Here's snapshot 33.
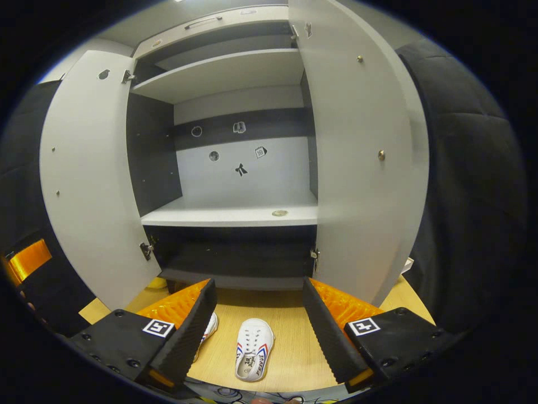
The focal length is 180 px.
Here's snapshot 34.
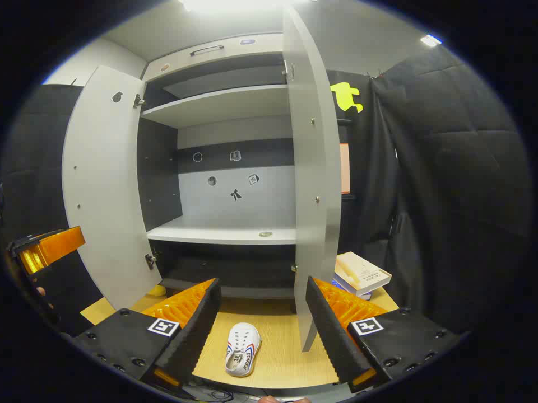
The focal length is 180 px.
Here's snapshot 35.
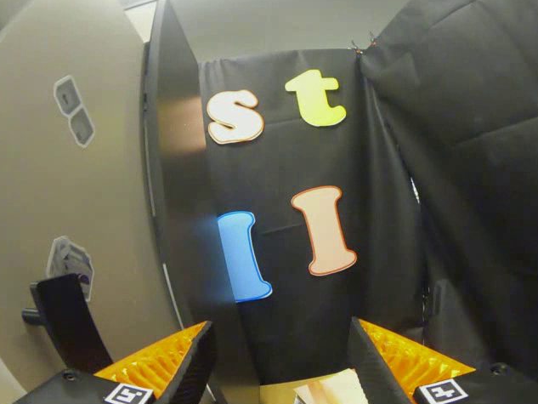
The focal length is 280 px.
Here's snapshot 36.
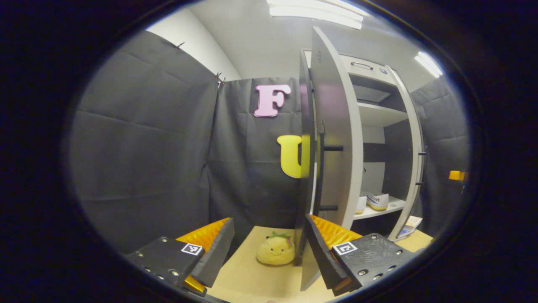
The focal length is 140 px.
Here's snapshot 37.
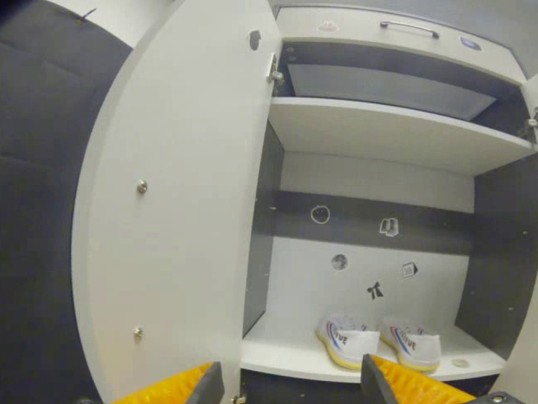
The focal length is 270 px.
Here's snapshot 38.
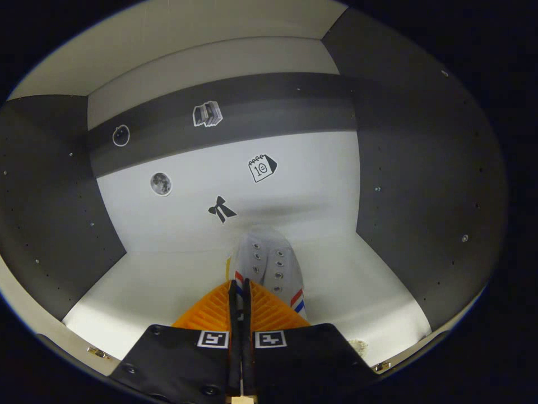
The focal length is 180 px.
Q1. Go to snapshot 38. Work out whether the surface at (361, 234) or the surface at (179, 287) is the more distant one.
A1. the surface at (361, 234)

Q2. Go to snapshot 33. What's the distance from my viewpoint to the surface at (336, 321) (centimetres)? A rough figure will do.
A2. The surface at (336, 321) sits about 7 centimeters away.

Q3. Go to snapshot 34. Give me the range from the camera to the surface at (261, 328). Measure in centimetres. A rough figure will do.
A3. 39 centimeters, roughly.

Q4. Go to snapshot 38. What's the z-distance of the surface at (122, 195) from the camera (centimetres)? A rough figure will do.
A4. The depth is 24 centimeters.

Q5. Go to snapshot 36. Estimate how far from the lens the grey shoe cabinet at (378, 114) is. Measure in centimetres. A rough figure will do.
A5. 43 centimeters, roughly.

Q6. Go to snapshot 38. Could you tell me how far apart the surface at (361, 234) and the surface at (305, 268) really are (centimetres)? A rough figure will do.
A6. Somewhere around 13 centimeters.

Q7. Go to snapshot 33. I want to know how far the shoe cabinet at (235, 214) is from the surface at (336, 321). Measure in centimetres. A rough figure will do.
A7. About 35 centimeters apart.

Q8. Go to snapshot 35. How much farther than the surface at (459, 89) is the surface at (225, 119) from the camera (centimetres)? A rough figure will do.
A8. 35 centimeters behind.

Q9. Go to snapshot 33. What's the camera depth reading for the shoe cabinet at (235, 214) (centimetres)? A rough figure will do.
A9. Estimated at 40 centimeters.

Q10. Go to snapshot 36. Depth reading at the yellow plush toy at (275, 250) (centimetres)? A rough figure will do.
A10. I'd estimate 49 centimeters.

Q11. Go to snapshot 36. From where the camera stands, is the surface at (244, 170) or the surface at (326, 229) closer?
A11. Closer: the surface at (326, 229)

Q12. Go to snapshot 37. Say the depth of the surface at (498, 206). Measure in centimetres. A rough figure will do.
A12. It's 43 centimeters away.

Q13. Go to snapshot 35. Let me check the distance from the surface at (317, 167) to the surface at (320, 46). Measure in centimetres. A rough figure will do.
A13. Just about 69 centimeters.

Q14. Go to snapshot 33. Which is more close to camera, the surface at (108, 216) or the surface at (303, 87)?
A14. The surface at (108, 216) is closer.

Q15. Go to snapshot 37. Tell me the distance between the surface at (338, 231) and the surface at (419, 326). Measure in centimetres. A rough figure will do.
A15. Approximately 32 centimeters.

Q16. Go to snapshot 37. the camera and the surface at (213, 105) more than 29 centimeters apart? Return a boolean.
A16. false

